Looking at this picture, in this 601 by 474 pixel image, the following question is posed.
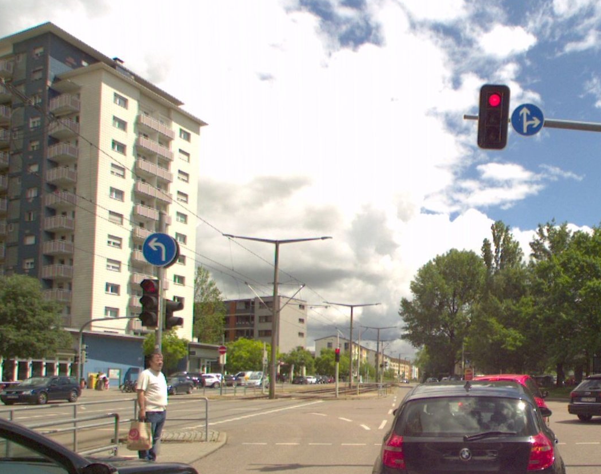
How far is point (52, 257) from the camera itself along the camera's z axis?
74.3 m

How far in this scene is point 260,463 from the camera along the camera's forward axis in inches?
358

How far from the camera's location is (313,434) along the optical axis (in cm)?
1307

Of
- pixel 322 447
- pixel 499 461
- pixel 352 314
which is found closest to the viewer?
pixel 499 461

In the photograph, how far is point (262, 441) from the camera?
38.7ft

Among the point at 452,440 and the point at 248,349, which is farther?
the point at 248,349

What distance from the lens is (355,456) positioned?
369 inches

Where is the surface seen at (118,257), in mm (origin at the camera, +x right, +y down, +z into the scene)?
(-20233, 3001, 72843)

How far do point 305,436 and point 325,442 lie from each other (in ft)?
4.25

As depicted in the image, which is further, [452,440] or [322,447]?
[322,447]

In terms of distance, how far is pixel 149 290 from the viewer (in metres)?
74.8

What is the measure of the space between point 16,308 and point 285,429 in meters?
40.1

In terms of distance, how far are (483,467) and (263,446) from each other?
7704 millimetres

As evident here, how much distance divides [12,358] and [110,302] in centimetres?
1840

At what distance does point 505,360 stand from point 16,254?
5796 centimetres

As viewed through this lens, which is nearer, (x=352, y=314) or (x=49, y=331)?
(x=49, y=331)

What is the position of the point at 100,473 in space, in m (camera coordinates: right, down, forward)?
(-1.17, 1.39, 3.45)

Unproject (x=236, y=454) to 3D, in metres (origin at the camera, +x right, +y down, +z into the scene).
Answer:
(-1.19, 3.92, 10.16)

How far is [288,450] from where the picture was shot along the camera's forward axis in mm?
10322

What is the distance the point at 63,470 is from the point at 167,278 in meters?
76.1

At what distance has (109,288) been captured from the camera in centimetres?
7160

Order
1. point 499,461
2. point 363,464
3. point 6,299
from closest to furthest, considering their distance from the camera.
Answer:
point 499,461
point 363,464
point 6,299

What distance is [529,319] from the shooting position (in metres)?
42.1
